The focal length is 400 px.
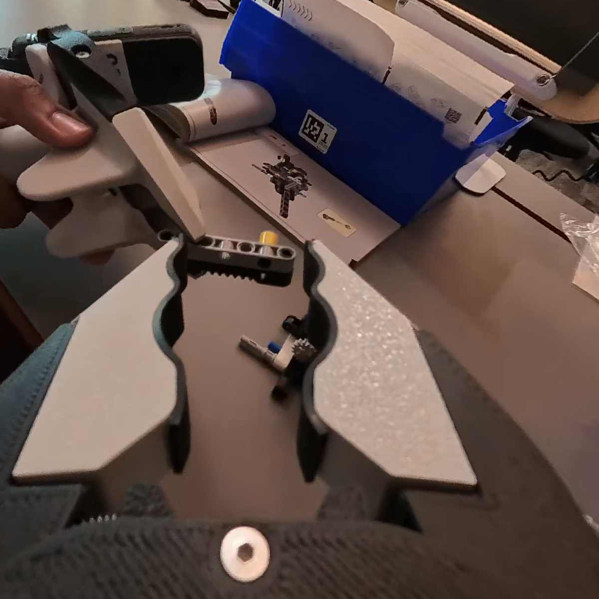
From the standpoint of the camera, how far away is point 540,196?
654 millimetres

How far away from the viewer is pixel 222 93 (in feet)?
1.260

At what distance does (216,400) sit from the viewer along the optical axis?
21.5 cm

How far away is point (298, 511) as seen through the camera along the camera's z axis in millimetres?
199

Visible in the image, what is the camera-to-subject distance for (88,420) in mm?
67

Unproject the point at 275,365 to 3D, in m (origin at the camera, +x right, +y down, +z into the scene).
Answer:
(-0.017, 0.039, 0.240)

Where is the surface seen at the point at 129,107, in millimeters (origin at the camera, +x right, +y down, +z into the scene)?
(-72, -80, 156)

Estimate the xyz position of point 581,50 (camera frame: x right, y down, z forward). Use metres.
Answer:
(0.273, -0.247, 0.426)

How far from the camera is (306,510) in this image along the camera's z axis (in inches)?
7.91

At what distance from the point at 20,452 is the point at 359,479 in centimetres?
5.6

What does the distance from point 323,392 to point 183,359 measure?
161 millimetres

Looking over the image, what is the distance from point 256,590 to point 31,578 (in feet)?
0.088

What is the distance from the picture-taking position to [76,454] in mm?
62

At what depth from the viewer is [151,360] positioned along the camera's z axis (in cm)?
8.0

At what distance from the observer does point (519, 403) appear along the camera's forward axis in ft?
1.044

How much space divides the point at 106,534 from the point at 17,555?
0.013m
